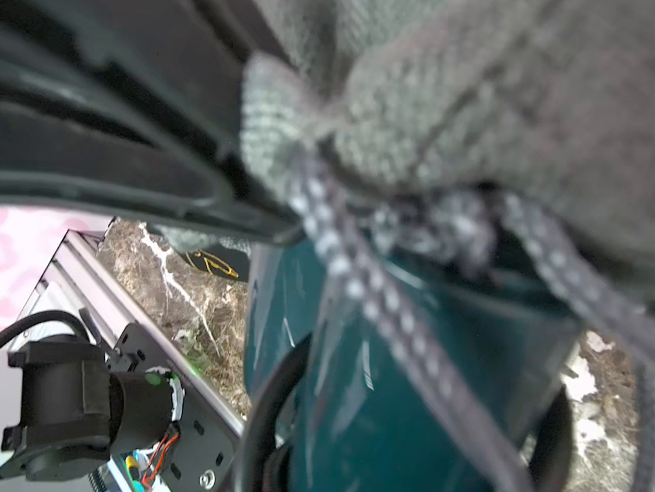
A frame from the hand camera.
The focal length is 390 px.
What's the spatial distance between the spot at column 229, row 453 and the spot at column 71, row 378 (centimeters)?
13.7 centimeters

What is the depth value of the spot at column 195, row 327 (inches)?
16.8 inches

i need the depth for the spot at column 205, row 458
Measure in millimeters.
366 millimeters

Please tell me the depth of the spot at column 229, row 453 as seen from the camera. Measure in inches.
14.1 inches

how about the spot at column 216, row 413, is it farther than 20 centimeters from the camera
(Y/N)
Y

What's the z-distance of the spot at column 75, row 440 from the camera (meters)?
0.299 meters

